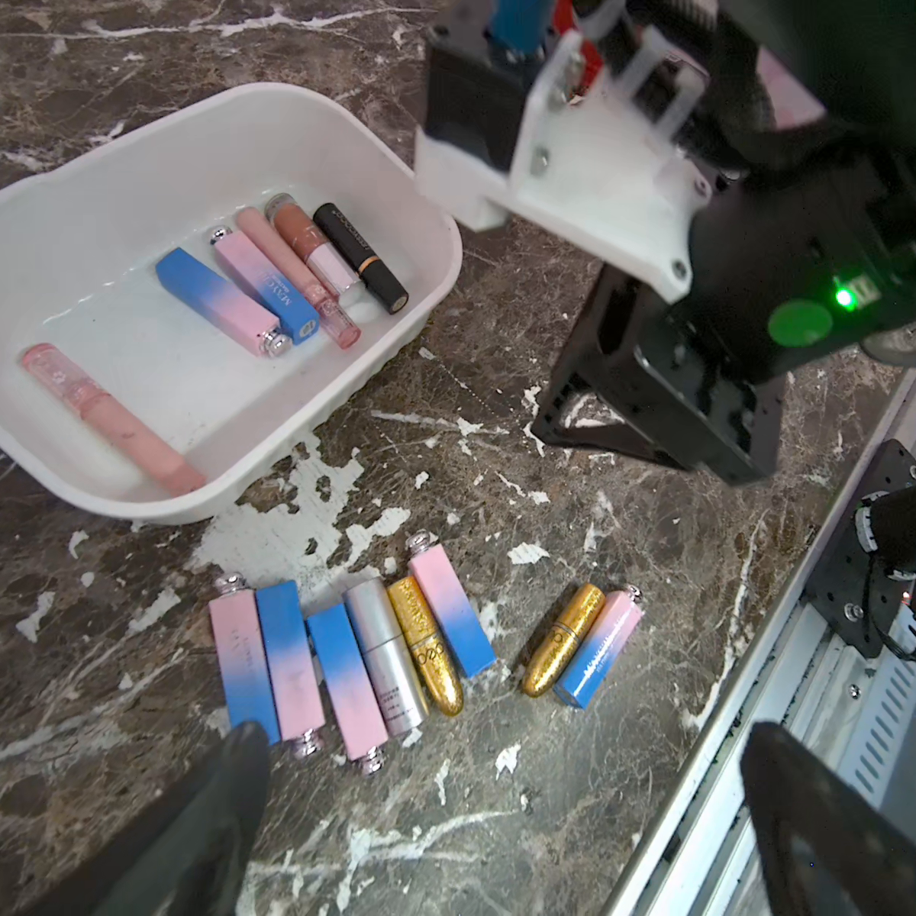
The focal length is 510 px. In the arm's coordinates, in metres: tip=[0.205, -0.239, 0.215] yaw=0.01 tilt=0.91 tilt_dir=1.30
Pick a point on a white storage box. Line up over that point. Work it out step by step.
White storage box: at (31, 188)
Going straight down, the gripper lands at: (381, 707)
Error right in the picture: about -0.185 m
Error up in the picture: about 0.212 m
Picture right, in the arm's axes = (cos(yaw), sin(yaw)) = (cos(0.01), sin(0.01)) = (1.000, 0.010)
Picture up, in the arm's axes = (-sin(yaw), cos(yaw)) = (-0.010, 1.000)
Move = error right * picture right + error up * picture up = -0.185 * (1.000, 0.010) + 0.212 * (-0.010, 1.000) = (-0.187, 0.210) m
Goal = tip + move = (0.205, -0.239) + (-0.187, 0.210) = (0.018, -0.029) m
Distance to move = sqrt((-0.187)^2 + 0.210^2) = 0.281 m
Lined up to begin with (within 0.02 m)? 0.281 >= 0.02, so no
